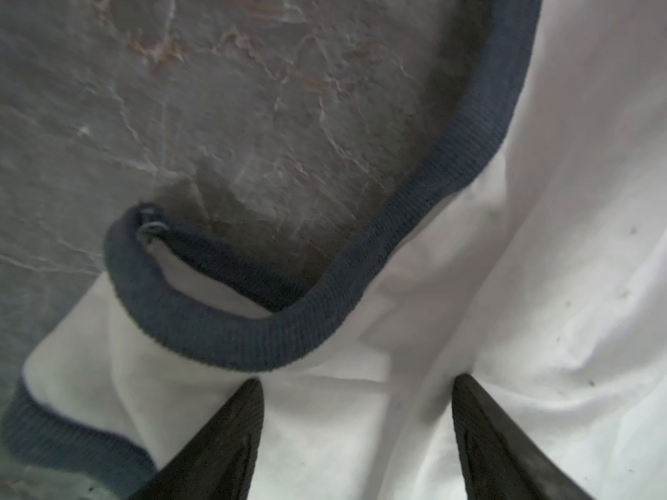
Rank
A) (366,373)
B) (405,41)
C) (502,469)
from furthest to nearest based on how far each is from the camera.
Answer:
1. (366,373)
2. (405,41)
3. (502,469)

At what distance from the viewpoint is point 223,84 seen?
79 mm

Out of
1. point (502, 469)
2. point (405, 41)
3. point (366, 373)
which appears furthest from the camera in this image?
point (366, 373)

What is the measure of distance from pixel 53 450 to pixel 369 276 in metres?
0.112

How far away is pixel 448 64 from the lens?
85 millimetres

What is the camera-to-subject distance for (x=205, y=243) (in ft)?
0.277

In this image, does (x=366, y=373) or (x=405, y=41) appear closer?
(x=405, y=41)

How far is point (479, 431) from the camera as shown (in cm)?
7.3

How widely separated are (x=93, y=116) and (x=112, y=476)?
10.7 cm

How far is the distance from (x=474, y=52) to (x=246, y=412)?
0.124 meters

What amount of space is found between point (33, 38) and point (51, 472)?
11.1cm

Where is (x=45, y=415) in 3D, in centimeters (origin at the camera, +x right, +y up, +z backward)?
(-8.8, -4.7, -9.5)

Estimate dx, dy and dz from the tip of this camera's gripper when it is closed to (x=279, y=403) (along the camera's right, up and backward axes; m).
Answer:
(-0.028, -0.006, -0.013)

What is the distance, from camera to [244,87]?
0.262 ft

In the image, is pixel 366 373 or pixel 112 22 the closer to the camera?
pixel 112 22

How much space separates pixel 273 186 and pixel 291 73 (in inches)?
1.21

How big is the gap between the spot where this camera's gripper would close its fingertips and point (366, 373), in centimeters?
1.6

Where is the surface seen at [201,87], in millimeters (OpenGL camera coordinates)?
(-36, 41, -78)

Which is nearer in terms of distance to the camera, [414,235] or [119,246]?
[119,246]

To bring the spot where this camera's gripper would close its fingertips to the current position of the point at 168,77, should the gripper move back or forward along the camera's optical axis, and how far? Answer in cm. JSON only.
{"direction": "back", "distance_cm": 1.9}

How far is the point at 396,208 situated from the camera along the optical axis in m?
0.097

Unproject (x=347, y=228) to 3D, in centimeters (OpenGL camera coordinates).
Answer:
(0.5, 0.7, -9.2)

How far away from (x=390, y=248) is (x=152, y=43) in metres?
0.086

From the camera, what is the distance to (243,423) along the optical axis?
8.2 centimetres

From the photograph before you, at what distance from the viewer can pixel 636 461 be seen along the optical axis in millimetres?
130

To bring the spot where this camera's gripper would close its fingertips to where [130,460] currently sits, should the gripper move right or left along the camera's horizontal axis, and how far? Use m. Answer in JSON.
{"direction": "left", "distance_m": 0.077}

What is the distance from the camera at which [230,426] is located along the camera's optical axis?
0.244 ft
